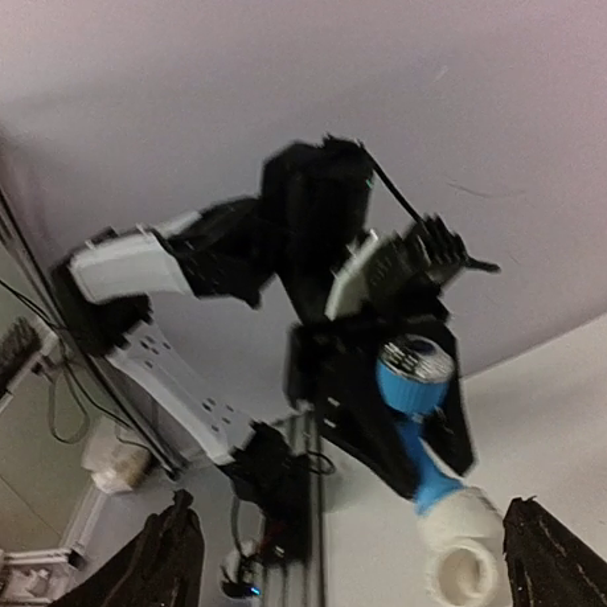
In the wrist view, how should the gripper be shifted to sit in line with the white fitting at pixel (460, 529)?
Options: right by 4.7 cm and down by 8.2 cm | left by 4.7 cm and down by 8.2 cm | left by 4.7 cm and up by 8.2 cm | right by 4.7 cm and up by 8.2 cm
=> right by 4.7 cm and down by 8.2 cm
The white fitting at pixel (460, 529) — how far ahead of the fingertips along the approach axis?
Options: 3.8 cm | 2.6 cm | 8.1 cm | 5.5 cm
=> 5.5 cm
